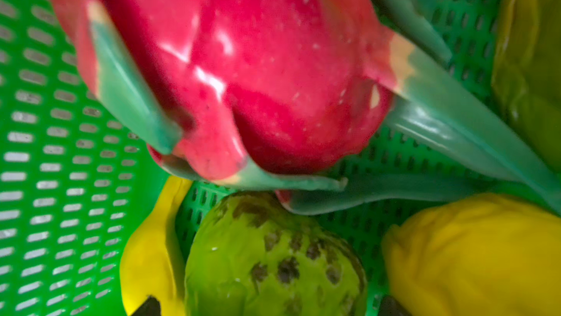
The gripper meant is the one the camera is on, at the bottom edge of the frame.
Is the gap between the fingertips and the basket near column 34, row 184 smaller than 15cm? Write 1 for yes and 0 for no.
1
